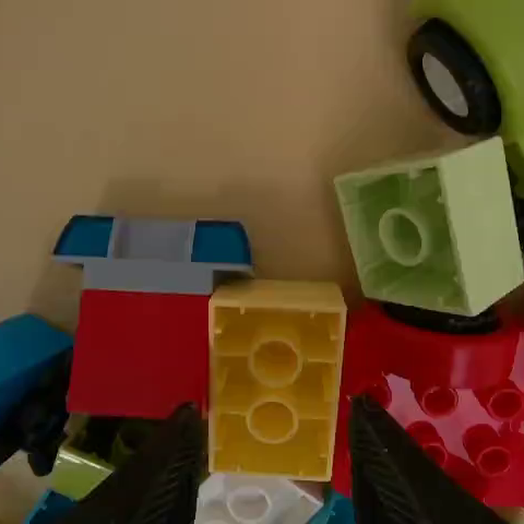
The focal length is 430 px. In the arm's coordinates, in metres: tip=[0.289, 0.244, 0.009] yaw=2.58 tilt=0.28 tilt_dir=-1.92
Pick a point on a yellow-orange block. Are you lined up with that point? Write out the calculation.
Yellow-orange block: pixel (276, 354)
Going straight down, the gripper lands at: (278, 405)
Gap right in the image ≈ 0.000 m
Gap up in the image ≈ 0.012 m
Image right, in the arm's axes = (cos(yaw), sin(yaw)) = (cos(2.58), sin(2.58)) = (-0.846, 0.533)
Image up, in the arm's axes = (-sin(yaw), cos(yaw)) = (-0.533, -0.846)
Move = gap right · image right + gap up · image up = 0.000 · (-0.846, 0.533) + 0.012 · (-0.533, -0.846) = (-0.006, -0.010) m
Goal = tip + move = (0.289, 0.244) + (-0.006, -0.010) = (0.283, 0.234) m
Distance to move = √((-0.006)² + (-0.010)²) = 0.012 m
Lined up (within 0.02 m)? 0.012 < 0.02, so yes
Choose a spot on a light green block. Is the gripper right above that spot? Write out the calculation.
Light green block: pixel (435, 229)
Going straight down, the gripper lands at: (278, 405)
Gap right in the image ≈ 0.033 m
Gap up in the image ≈ 0.042 m
Image right, in the arm's axes = (cos(yaw), sin(yaw)) = (cos(2.58), sin(2.58)) = (-0.846, 0.533)
Image up, in the arm's axes = (-sin(yaw), cos(yaw)) = (-0.533, -0.846)
Move = gap right · image right + gap up · image up = 0.033 · (-0.846, 0.533) + 0.042 · (-0.533, -0.846) = (-0.050, -0.018) m
Goal = tip + move = (0.289, 0.244) + (-0.050, -0.018) = (0.239, 0.226) m
Distance to move = √((-0.050)² + (-0.018)²) = 0.053 m
Lined up (within 0.02 m)? 0.053 ≥ 0.02, so no
